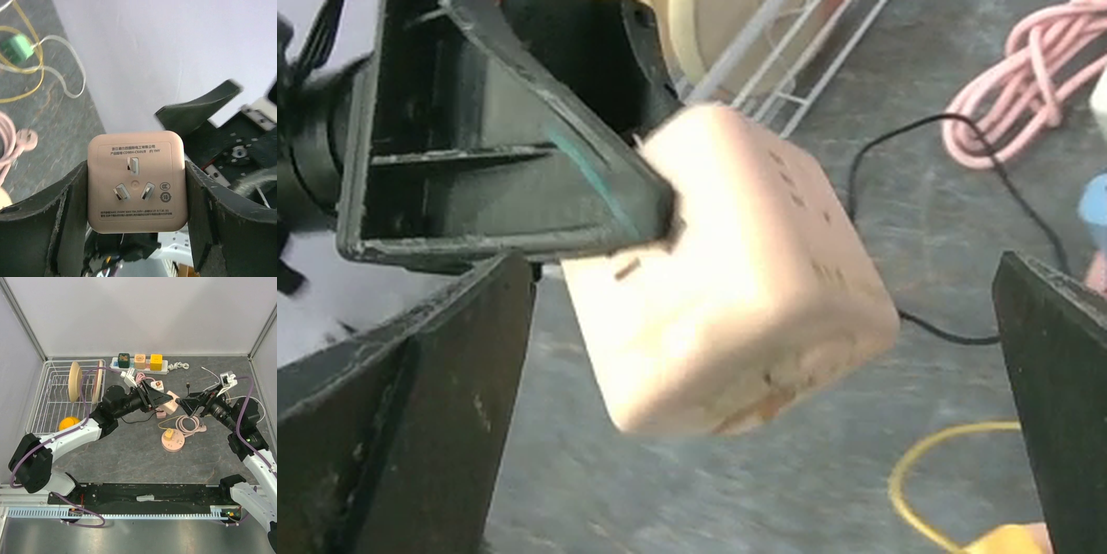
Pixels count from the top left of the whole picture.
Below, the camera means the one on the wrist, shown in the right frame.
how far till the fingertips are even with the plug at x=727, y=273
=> 0.010m in the pointing direction.
